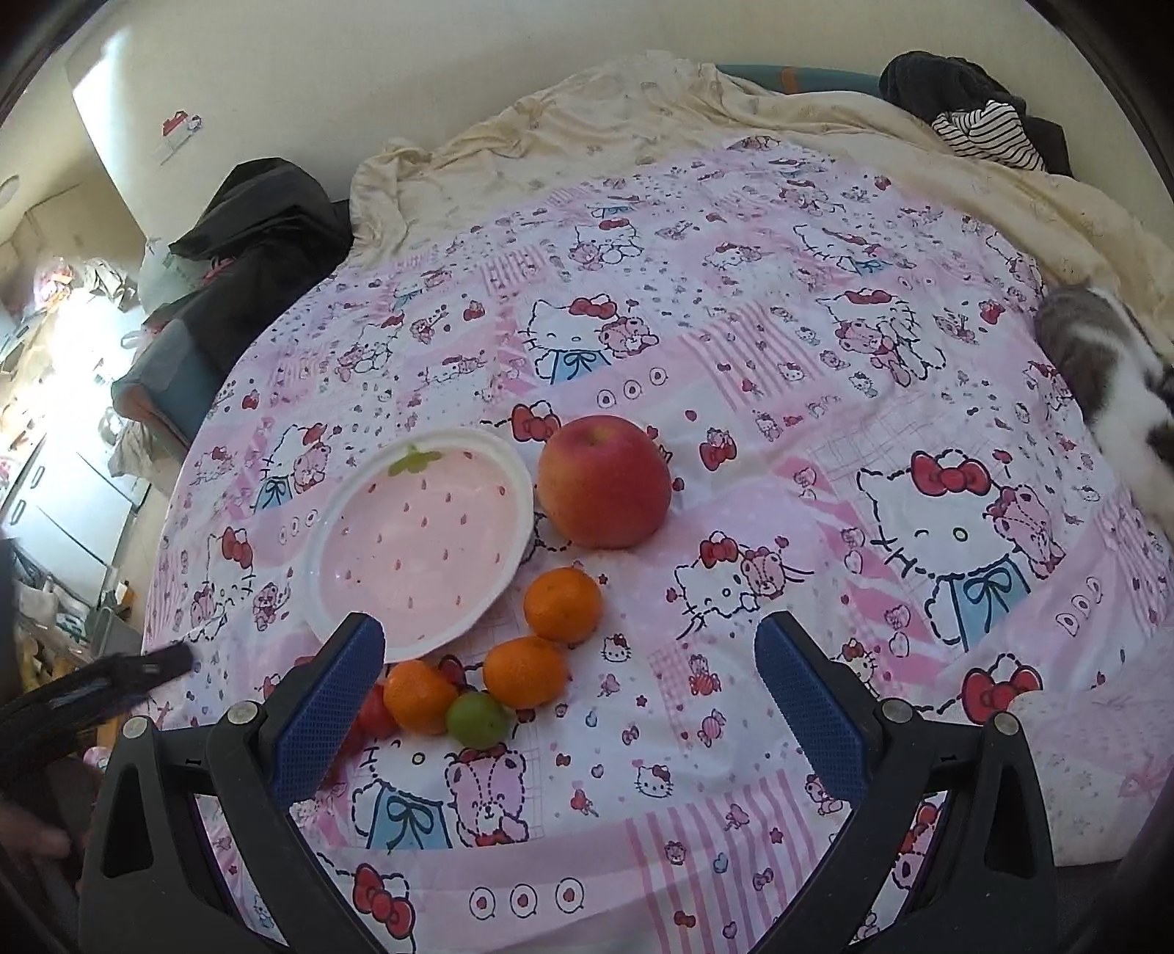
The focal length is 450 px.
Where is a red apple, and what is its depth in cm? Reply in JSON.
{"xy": [605, 492], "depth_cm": 25.0}
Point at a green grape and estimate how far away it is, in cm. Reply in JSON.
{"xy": [478, 718], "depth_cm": 20.6}
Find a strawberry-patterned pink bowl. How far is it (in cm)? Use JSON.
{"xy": [422, 543], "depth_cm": 33.1}
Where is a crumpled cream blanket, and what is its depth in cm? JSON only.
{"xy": [587, 125], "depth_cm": 98.9}
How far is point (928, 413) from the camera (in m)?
0.24
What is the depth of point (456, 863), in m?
0.16
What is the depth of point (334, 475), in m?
0.38
